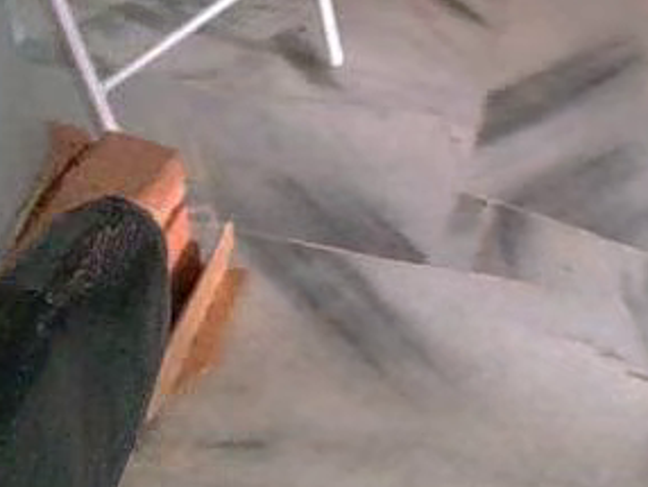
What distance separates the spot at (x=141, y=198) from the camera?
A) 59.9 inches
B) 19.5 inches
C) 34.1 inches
C
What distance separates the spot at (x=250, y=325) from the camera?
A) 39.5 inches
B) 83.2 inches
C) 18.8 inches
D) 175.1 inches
A
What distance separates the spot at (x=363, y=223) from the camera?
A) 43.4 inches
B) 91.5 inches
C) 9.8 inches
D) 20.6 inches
A
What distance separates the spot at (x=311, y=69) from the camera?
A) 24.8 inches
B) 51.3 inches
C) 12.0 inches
B
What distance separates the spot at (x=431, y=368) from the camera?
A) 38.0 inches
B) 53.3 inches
A
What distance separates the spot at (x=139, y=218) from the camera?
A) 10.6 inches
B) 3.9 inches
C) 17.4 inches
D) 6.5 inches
B
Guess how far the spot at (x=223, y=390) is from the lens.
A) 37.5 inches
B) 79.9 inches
A
